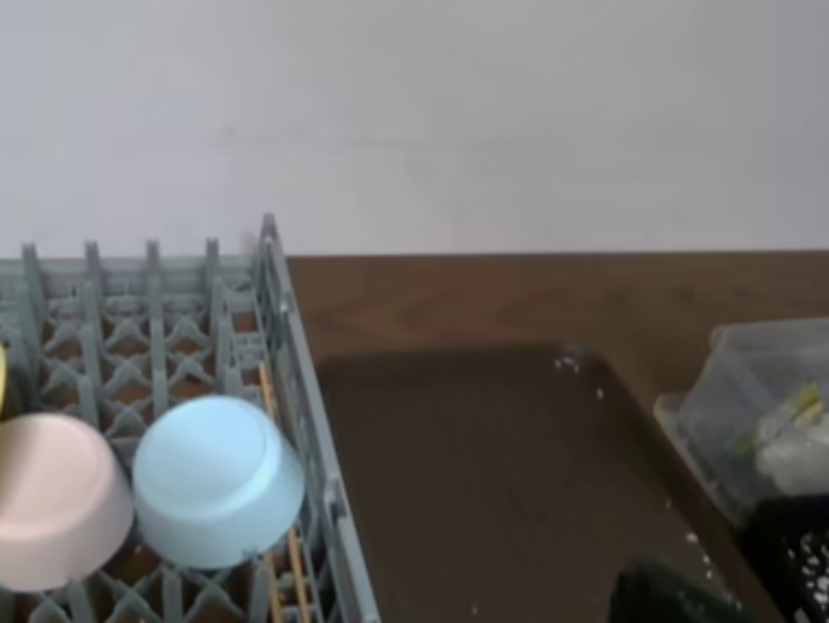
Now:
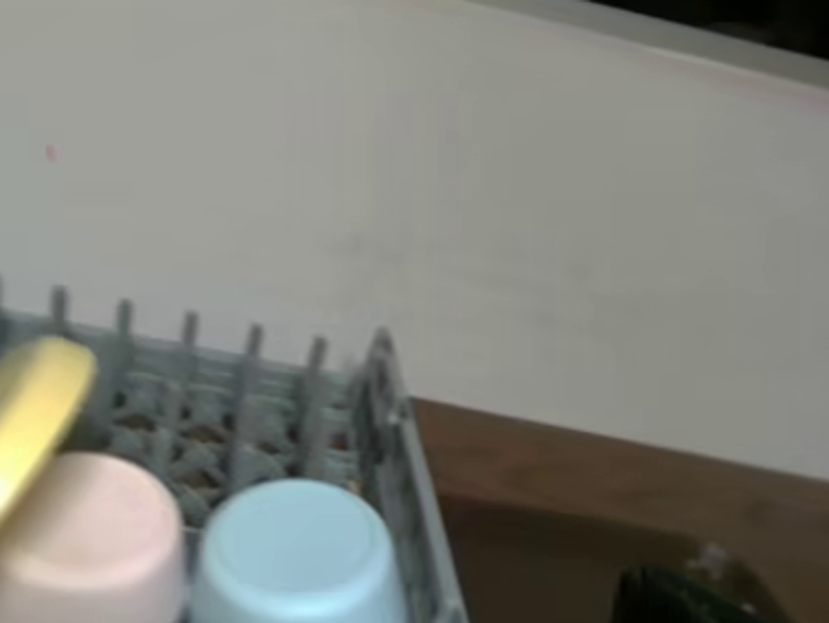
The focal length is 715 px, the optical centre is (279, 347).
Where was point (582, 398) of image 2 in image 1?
[462, 227]
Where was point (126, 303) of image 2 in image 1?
[29, 247]
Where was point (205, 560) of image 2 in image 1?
[137, 489]
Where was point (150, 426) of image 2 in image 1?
[79, 352]
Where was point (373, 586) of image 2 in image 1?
[271, 476]
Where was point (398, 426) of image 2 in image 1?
[286, 314]
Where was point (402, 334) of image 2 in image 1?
[290, 206]
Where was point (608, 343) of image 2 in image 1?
[477, 176]
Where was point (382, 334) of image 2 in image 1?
[268, 220]
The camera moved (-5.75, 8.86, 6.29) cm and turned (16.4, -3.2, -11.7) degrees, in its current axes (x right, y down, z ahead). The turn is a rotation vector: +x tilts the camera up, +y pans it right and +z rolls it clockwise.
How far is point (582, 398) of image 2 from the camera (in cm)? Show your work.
Match in image 1: (462, 227)
Lens distortion: small
Without the rotation = (462, 227) rotated by (-16.4, 3.2, 11.7) degrees = (505, 476)
Parallax in y = 476 - 398 = 78 px
Pixels from centre = 476 - 347 = 129 px
Depth = (focal length * move down - pixels from centre * move ahead) / parallax = (715 * 8.86 - 129 * 6.29) / 78 = (6334.9 - 811.41) / 78 = 5523.49 / 78 = 70.8 cm
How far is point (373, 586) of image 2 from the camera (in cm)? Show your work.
Match in image 1: (271, 476)
Lens distortion: small
Without the rotation = (271, 476) rotated by (-16.4, 3.2, 11.7) degrees = (261, 703)
Parallax in y = 703 - 586 = 117 px
Pixels from centre = 703 - 347 = 356 px
Depth = (focal length * move down - pixels from centre * move ahead) / parallax = (715 * 8.86 - 356 * 6.29) / 117 = (6334.9 - 2239.24) / 117 = 4095.66 / 117 = 35.0 cm
